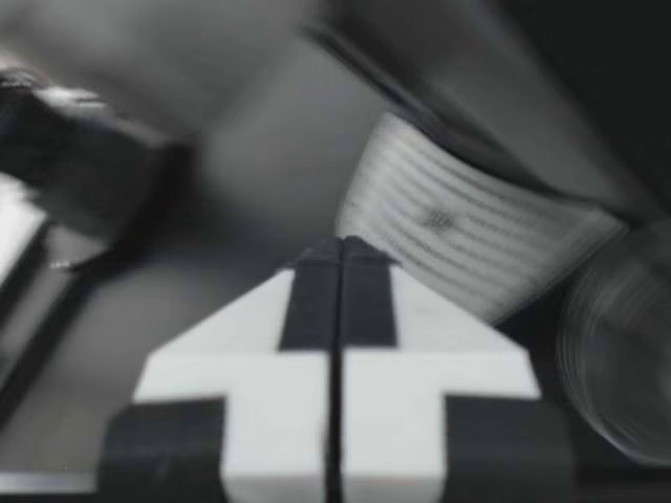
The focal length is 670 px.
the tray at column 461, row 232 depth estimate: 0.361 m
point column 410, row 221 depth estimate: 0.389 m
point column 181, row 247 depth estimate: 0.623 m
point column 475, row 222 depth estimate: 0.357 m
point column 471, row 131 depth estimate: 0.298 m
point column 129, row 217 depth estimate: 0.680 m
